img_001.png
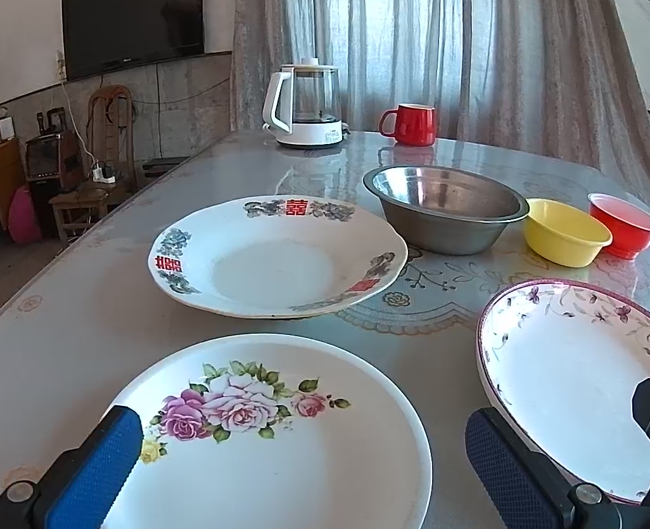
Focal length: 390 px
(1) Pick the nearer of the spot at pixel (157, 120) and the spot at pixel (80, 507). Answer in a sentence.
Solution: Out of the spot at pixel (157, 120) and the spot at pixel (80, 507), closest to the camera is the spot at pixel (80, 507).
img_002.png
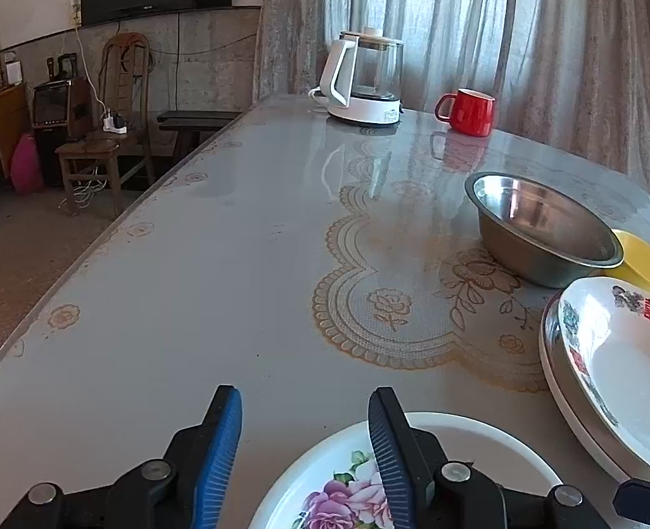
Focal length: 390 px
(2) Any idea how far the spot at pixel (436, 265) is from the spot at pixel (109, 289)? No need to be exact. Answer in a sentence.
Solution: A straight line from the spot at pixel (436, 265) to the spot at pixel (109, 289) would be 1 foot long.
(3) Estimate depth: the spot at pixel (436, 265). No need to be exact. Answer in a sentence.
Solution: Along the camera's viewing axis, the spot at pixel (436, 265) is 1 foot out.
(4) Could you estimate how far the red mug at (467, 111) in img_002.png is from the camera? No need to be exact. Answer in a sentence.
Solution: The red mug at (467, 111) in img_002.png sits 2 feet from the camera.
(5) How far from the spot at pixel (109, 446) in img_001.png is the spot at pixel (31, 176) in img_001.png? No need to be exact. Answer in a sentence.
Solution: Measured in 3D, the distance from the spot at pixel (31, 176) in img_001.png to the spot at pixel (109, 446) in img_001.png is 9 feet.
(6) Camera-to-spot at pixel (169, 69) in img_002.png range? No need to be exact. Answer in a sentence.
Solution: The spot at pixel (169, 69) in img_002.png lies at roughly 6 feet from the camera.
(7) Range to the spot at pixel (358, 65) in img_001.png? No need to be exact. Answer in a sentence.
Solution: The spot at pixel (358, 65) in img_001.png sits 6 feet from the camera.
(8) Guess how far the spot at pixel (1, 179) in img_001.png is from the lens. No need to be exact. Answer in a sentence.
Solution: Along the camera's viewing axis, the spot at pixel (1, 179) in img_001.png is 7 feet out.
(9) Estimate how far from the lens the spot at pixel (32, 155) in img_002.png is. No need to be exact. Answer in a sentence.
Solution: The spot at pixel (32, 155) in img_002.png appears at a camera distance of 6 feet.
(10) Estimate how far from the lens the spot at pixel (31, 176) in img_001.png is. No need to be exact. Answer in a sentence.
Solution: The distance between the camera and the spot at pixel (31, 176) in img_001.png comes out to 7 feet.
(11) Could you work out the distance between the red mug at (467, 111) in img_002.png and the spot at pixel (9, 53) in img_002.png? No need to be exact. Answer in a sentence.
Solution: The spot at pixel (9, 53) in img_002.png lies at a distance from the red mug at (467, 111) in img_002.png of about 10 feet.
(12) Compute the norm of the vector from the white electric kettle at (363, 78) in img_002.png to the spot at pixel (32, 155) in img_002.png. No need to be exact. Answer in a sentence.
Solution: Going straight from the white electric kettle at (363, 78) in img_002.png to the spot at pixel (32, 155) in img_002.png covers 8 feet.
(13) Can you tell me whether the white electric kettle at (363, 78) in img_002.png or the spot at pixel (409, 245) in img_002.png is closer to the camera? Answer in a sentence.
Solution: Looking at the white electric kettle at (363, 78) in img_002.png and the spot at pixel (409, 245) in img_002.png, the camera sits closer to the spot at pixel (409, 245) in img_002.png.
